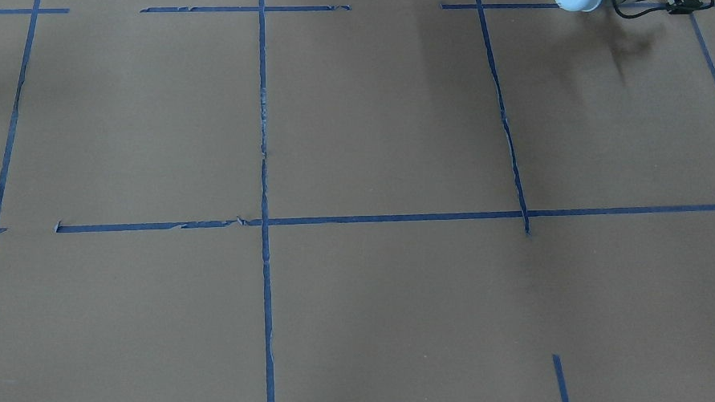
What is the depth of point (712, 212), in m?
0.876
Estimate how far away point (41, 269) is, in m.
0.792
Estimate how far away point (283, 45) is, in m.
0.973
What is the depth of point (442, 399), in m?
0.749
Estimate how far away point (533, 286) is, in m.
0.813
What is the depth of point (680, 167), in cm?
90.6
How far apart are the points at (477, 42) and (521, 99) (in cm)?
12.9
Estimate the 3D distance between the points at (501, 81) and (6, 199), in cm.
81.7
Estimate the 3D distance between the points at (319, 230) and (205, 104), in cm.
28.2
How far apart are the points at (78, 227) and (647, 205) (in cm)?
87.4
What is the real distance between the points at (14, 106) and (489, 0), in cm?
84.5
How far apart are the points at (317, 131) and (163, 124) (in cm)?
24.7
